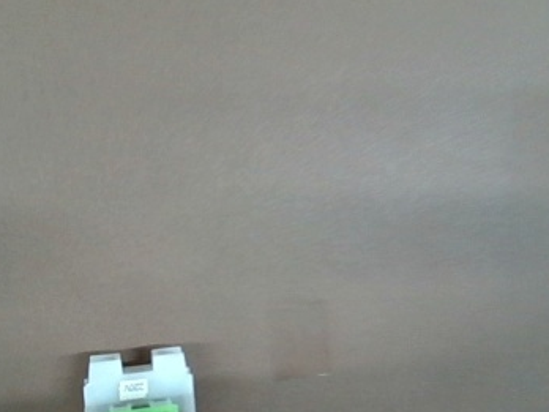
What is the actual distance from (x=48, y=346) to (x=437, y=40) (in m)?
0.192

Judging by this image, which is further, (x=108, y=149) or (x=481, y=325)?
(x=481, y=325)

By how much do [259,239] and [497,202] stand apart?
0.105m

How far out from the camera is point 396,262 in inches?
9.85

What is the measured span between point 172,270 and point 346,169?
0.257 feet

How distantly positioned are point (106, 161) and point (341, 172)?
90 millimetres

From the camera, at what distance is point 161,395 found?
0.205 meters

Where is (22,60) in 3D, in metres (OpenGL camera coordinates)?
(-0.088, 0.050, -0.210)

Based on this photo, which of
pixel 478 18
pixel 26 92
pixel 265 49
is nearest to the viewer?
pixel 26 92

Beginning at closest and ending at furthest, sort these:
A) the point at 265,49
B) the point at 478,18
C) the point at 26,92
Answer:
the point at 26,92 < the point at 265,49 < the point at 478,18

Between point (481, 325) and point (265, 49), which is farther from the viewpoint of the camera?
point (481, 325)

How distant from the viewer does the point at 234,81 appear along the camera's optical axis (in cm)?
23.0

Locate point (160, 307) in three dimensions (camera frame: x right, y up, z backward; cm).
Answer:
(-4.3, -3.8, -22.4)

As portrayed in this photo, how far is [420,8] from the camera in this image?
0.251 meters

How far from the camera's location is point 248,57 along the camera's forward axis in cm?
23.2

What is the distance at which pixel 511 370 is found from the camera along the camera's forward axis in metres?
0.266

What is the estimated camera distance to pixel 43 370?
0.212 m

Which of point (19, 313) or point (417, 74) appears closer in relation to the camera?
point (19, 313)

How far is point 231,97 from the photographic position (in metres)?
0.230

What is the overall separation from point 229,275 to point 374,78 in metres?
0.096

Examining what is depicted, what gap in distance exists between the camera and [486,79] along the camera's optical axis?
260 mm

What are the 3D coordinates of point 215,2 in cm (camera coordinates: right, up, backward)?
(-2.2, 7.5, -22.8)

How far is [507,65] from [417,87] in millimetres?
43
